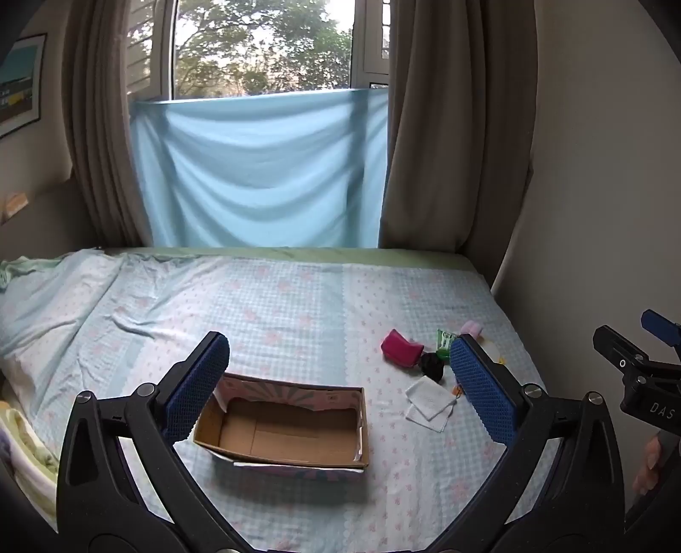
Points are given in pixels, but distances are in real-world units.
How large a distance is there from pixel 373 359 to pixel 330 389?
195mm

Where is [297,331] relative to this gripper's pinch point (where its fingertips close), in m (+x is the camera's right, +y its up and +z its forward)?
(-0.120, -0.160, 0.574)

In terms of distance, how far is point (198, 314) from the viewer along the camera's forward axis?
72.1 cm

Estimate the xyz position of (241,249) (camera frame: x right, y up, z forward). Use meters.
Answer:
(-0.401, 0.046, 1.009)

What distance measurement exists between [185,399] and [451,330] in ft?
2.468

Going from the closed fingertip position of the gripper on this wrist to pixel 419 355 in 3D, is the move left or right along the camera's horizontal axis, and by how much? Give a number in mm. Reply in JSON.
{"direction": "right", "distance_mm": 193}

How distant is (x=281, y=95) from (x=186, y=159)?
0.534m

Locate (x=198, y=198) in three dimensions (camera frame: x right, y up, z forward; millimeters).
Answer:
(-699, 307, 1131)

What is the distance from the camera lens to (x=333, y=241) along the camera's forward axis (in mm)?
1291

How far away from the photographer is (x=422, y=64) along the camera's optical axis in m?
0.645

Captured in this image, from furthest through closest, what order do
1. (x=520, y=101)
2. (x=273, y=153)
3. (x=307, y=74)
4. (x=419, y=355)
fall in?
(x=273, y=153), (x=307, y=74), (x=520, y=101), (x=419, y=355)

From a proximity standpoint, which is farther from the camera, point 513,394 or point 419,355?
point 419,355

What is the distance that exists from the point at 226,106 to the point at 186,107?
0.210 metres

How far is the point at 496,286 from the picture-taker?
1047mm

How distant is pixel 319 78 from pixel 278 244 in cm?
80.6

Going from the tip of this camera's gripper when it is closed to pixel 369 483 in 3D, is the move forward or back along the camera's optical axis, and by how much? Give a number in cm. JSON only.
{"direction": "forward", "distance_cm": 24.1}

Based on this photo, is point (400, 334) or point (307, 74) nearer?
point (400, 334)

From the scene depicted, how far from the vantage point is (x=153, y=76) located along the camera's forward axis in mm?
761

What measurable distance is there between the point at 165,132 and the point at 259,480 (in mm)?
1354

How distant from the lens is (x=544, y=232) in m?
0.732

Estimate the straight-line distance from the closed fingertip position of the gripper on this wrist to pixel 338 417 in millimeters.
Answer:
478

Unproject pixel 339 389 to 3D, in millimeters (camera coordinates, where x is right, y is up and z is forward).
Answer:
(-2, -251, 472)

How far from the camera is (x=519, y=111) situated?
684 millimetres

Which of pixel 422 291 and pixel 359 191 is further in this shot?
pixel 359 191

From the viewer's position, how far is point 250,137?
0.988m

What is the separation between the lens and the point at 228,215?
3.903ft

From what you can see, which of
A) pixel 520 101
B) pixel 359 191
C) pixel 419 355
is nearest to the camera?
pixel 419 355
